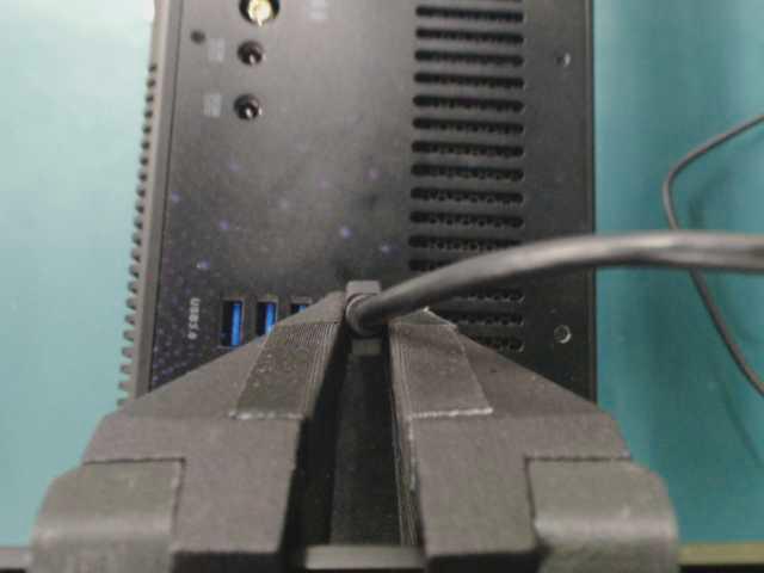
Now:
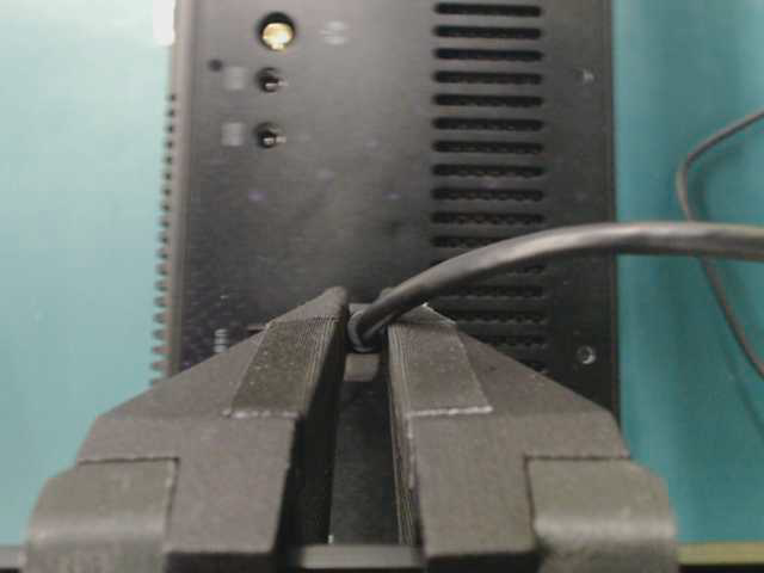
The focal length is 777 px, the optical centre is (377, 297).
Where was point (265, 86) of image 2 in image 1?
[247, 59]
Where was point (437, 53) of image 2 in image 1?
[419, 32]
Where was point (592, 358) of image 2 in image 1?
[569, 337]
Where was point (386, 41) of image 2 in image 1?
[369, 18]
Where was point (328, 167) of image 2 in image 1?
[308, 140]
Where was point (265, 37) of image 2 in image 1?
[248, 10]
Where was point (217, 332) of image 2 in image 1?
[192, 301]
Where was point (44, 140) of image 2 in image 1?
[33, 132]
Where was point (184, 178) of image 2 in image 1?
[163, 144]
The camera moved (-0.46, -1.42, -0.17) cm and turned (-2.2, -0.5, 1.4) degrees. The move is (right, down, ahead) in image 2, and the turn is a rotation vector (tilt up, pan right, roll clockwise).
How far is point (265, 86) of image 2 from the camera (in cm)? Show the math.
In image 1: (247, 59)
Lens distortion: small
Corrected for the turn = (247, 59) rotated by (2.2, 0.5, -1.4) degrees = (246, 30)
Shift in y = 30 - 86 = -56 px
Pixels from centre = 30 - 297 = -267 px
Depth = (focal length * move down - pixels from centre * move ahead) / shift = (777 * (-1.42) - (-267) * (-0.17)) / (-56) = (-1103.34 - 45.39) / (-56) = -1148.73 / (-56) = 20.5 cm
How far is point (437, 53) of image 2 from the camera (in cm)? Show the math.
In image 1: (419, 32)
Lens distortion: small
Corrected for the turn = (419, 32) rotated by (2.2, 0.5, -1.4) degrees = (419, -3)
Shift in y = -3 - 53 = -56 px
Pixels from centre = -3 - 297 = -300 px
Depth = (focal length * move down - pixels from centre * move ahead) / shift = (777 * (-1.42) - (-300) * (-0.17)) / (-56) = (-1103.34 - 51) / (-56) = -1154.34 / (-56) = 20.6 cm
